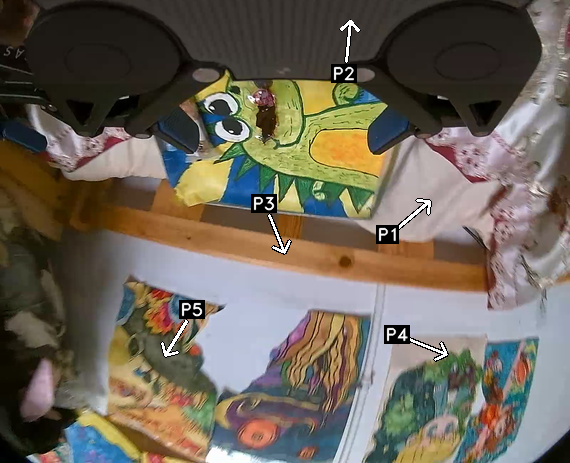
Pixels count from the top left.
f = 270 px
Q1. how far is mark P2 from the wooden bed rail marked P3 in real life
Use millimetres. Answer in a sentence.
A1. The straight-line distance between the wooden bed rail marked P3 and mark P2 is 419 millimetres.

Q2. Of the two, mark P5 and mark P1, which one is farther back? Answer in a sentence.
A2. Comparing how far mark P5 and mark P1 are from the camera, the farther is mark P5.

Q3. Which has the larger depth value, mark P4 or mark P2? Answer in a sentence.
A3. Out of mark P4 and mark P2, the one further from the camera is mark P4.

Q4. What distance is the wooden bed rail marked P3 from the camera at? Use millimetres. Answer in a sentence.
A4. In this image, the depth of the wooden bed rail marked P3 is roughly 448 millimetres.

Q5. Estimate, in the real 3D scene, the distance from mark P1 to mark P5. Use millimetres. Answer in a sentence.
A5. The vector from mark P1 to mark P5 has a length of 557 millimetres.

